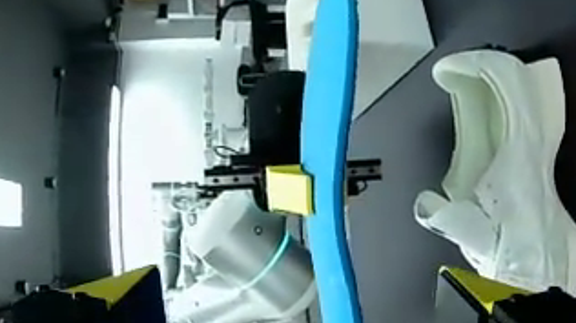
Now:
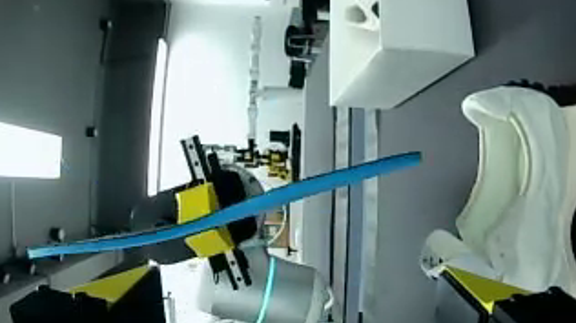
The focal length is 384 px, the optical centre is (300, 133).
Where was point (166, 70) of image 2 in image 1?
[121, 117]
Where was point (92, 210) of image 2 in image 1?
[55, 264]
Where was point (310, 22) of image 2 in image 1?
[261, 60]
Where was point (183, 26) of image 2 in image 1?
[135, 72]
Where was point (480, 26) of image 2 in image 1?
[436, 20]
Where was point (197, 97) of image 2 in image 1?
[153, 143]
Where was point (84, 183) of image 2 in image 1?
[46, 235]
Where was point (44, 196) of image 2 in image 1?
[7, 247]
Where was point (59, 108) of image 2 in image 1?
[16, 157]
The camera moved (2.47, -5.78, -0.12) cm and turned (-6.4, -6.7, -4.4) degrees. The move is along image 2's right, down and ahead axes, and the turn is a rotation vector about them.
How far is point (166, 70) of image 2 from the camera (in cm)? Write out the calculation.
In image 1: (121, 117)
Lens distortion: too large to triangulate
Estimated depth ≈ 487.4 cm
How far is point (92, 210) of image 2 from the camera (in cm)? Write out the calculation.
In image 1: (55, 264)
Lens distortion: too large to triangulate
Estimated depth ≈ 447.6 cm
